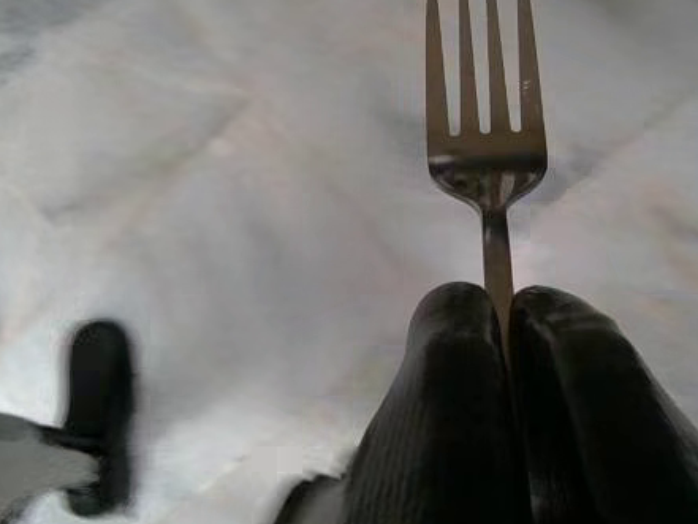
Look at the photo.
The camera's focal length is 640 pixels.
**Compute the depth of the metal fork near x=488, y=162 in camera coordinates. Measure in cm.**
Looks like 12.1 centimetres.

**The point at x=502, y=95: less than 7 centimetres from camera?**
No.

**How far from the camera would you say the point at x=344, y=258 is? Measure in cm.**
I'd estimate 64.3 centimetres.

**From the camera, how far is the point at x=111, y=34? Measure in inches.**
26.8 inches, roughly.

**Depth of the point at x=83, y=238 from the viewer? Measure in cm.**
I'd estimate 67.9 centimetres.

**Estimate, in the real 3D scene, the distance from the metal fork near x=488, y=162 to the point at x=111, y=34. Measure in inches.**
26.0 inches

